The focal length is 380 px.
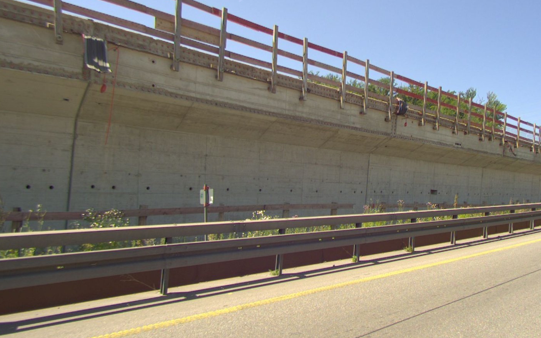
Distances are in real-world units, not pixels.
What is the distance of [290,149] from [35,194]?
683cm

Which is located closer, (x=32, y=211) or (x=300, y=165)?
(x=32, y=211)

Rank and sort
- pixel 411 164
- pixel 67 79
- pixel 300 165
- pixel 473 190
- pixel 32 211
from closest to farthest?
pixel 32 211
pixel 67 79
pixel 300 165
pixel 411 164
pixel 473 190

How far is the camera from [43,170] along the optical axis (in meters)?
8.37

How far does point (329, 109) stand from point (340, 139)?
1.45 metres

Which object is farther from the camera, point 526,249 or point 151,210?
point 526,249

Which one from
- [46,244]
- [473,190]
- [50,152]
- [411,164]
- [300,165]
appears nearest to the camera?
[46,244]

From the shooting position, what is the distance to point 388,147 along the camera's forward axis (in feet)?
47.6

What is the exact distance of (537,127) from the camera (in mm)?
22139

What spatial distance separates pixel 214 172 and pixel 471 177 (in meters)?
15.1

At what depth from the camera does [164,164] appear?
32.3ft

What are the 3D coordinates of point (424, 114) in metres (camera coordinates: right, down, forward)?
(6.05, -2.08, 14.67)

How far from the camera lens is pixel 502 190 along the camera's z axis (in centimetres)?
2202

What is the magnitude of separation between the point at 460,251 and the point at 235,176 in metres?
6.23

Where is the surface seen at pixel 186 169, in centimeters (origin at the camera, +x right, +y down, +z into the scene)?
(-217, 1, 1022)

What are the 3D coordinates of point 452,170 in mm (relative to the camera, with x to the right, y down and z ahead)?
(9063, 52, 18358)

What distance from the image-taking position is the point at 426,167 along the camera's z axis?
1690cm

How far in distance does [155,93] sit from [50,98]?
77.6 inches

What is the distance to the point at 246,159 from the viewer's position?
11.3m

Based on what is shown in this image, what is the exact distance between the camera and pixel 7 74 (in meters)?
7.28

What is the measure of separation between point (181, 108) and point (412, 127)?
30.0 feet

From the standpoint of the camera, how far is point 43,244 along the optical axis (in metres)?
4.53

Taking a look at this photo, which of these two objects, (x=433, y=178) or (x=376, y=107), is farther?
(x=433, y=178)
